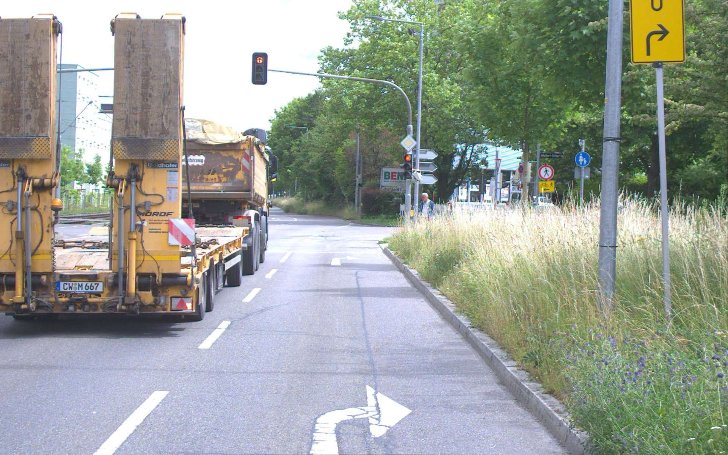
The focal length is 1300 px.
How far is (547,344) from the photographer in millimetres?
9837

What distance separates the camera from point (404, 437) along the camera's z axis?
8586 mm

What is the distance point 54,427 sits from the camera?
28.3 ft

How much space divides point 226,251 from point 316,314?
1461 millimetres

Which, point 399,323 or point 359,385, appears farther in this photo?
point 399,323

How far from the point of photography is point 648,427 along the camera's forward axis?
6.25 metres

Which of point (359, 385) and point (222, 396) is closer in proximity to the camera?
point (222, 396)

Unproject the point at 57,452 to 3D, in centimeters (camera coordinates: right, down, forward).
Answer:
(-184, 138, 786)

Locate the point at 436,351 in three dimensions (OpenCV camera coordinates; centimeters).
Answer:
(77, 130, 1322)

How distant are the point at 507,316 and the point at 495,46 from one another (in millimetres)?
18580

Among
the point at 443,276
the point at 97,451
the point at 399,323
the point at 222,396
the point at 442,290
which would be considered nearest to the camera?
the point at 97,451

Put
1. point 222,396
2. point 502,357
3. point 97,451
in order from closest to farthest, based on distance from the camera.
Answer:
1. point 97,451
2. point 222,396
3. point 502,357

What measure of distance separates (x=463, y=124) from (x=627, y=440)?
69659 millimetres

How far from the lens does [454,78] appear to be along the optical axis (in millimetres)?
74781

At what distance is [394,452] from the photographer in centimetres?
819

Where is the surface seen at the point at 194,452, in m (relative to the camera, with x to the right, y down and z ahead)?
(-1.02, 1.39, 7.93)

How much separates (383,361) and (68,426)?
4.32m

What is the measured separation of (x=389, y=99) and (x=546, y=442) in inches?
2775

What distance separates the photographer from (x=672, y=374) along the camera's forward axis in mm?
7015

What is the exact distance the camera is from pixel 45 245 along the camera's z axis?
45.5 feet

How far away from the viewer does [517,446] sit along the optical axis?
26.9 feet

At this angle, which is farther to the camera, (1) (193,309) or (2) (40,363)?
(1) (193,309)

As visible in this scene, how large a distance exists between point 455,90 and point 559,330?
6294 cm
